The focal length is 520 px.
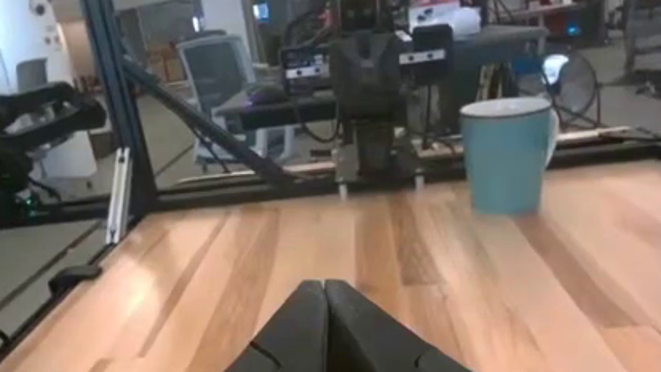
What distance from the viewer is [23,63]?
3.404m

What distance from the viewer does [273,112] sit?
125.4 cm

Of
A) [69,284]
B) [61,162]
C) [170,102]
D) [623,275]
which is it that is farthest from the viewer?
[61,162]

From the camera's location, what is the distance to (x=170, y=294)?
0.524m

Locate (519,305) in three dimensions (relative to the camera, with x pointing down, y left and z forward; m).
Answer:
(0.098, -0.153, 0.438)

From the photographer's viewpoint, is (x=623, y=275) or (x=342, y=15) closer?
(x=623, y=275)

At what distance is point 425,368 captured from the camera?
0.069 meters

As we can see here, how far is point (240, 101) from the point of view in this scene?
1328 millimetres

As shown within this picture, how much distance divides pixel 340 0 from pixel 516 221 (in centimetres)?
30.9

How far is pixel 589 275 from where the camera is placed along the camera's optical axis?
1.553 feet

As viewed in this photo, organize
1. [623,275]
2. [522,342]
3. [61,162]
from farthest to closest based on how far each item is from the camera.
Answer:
[61,162] → [623,275] → [522,342]

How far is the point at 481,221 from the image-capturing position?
1.998 feet

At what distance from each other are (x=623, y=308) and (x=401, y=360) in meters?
0.415

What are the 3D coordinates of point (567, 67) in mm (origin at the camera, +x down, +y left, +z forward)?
(-823, -1646, 3875)

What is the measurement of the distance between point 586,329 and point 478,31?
0.998 meters

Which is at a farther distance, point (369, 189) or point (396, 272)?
point (369, 189)

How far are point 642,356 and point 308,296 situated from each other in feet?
1.165

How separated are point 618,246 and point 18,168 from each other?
2.761ft

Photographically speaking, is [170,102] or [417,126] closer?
[170,102]

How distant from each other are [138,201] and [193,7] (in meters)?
3.890

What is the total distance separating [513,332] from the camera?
405 millimetres

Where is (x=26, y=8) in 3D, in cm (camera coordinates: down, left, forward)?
(-132.0, 225.5, 367.3)

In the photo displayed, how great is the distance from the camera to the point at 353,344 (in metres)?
0.079
